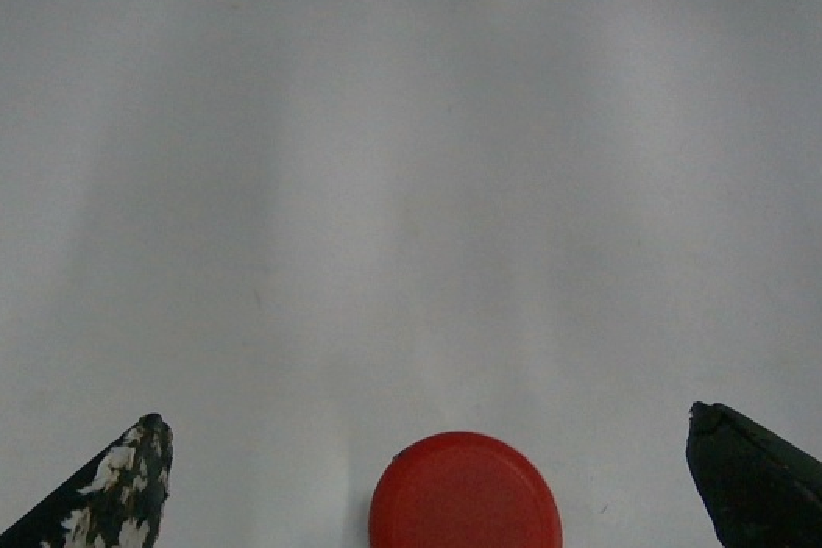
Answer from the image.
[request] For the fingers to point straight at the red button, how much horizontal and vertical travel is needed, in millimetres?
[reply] Right: 9 mm, down: 36 mm
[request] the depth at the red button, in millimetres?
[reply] Around 127 mm
